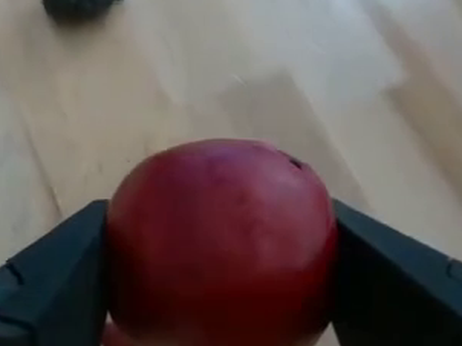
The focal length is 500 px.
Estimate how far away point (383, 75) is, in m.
0.177
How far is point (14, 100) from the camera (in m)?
0.149
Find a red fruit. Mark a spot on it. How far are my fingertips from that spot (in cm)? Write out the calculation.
Where the fingertips would meet: pixel (225, 225), depth ≈ 10.9 cm
Red fruit: pixel (221, 219), depth ≈ 7.9 cm
Forward = object depth - fingertip depth = 7.9 - 10.9 = -3.0 cm
Right of the fingertips ≈ -0.4 cm
Down from the fingertips ≈ -0.6 cm
Total distance = sqrt(forward^2 + right^2 + down^2) = sqrt((-3.0)^2 + (-0.4)^2 + (-0.6)^2) = 3.1 cm
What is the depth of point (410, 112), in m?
0.173
